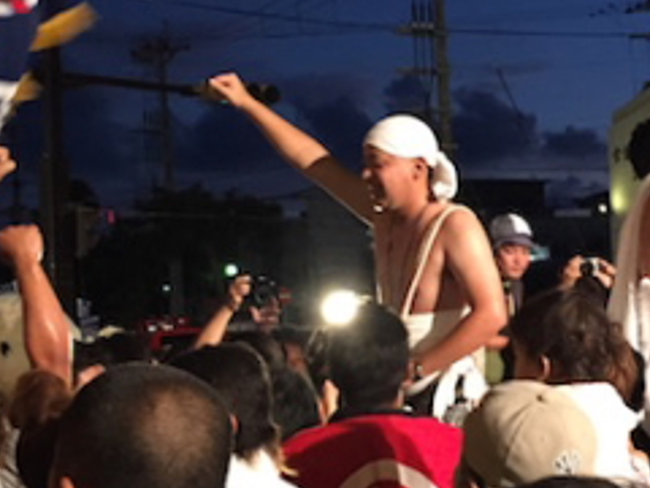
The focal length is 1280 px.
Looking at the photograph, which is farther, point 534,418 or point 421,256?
point 421,256

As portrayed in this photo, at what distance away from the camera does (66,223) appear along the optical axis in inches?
505

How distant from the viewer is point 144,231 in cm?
5975

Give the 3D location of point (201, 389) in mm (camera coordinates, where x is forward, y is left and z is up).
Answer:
(2275, 212, -255)

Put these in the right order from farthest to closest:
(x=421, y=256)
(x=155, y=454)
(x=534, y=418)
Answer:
1. (x=421, y=256)
2. (x=534, y=418)
3. (x=155, y=454)

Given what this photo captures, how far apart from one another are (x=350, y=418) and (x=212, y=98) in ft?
8.71

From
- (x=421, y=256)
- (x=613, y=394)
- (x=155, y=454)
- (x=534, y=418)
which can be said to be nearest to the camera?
(x=155, y=454)

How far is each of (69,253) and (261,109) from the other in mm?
7651

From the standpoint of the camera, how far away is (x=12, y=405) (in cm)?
401

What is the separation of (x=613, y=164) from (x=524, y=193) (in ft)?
66.3

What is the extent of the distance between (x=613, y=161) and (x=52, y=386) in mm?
32428

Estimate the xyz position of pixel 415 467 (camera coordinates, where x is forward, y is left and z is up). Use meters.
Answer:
(3.44, -0.24, -0.61)

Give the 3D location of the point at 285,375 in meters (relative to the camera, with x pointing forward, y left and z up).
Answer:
(4.03, 0.12, -0.41)

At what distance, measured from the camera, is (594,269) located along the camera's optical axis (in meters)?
8.42

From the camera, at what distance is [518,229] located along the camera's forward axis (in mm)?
8403

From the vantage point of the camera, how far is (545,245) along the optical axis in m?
46.5

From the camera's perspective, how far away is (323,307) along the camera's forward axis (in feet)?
15.2

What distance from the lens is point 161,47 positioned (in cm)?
6061

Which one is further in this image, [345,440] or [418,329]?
[418,329]

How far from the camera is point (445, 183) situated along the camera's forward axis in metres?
4.99

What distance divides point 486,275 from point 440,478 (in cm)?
139

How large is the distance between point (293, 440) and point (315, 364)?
652mm
